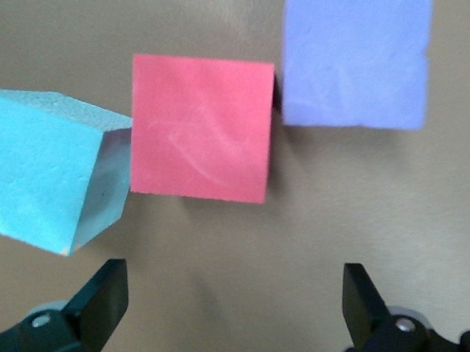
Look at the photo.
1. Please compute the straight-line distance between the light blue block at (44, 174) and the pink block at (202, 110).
roughly 0.077 metres
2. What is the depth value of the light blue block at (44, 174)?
roughly 0.161 metres
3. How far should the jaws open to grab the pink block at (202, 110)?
roughly 0.058 metres
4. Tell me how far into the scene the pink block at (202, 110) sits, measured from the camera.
roughly 0.154 metres
